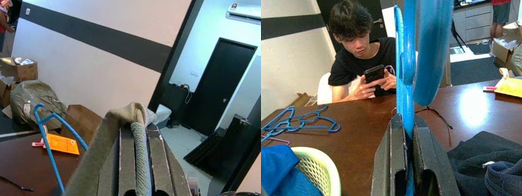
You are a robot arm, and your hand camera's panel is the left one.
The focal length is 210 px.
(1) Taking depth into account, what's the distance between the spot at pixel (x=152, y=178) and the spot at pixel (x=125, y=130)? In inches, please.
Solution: 1.1
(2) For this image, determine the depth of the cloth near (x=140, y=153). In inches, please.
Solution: 3.1
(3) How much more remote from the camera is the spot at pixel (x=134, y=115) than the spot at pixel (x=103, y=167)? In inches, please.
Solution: 1.0
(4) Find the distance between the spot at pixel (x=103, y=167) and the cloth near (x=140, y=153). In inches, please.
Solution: 0.6
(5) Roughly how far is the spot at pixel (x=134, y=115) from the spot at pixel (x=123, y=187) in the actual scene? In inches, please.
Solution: 1.6
